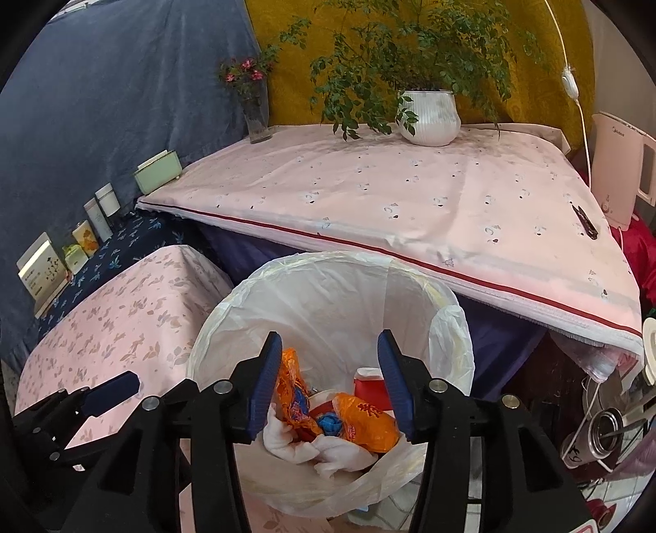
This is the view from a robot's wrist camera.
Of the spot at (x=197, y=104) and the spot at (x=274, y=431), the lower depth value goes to the spot at (x=274, y=431).
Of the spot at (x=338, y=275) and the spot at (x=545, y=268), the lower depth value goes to the spot at (x=545, y=268).
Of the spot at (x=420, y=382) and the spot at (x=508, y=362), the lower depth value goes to the spot at (x=420, y=382).
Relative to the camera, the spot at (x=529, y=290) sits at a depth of 18 cm.
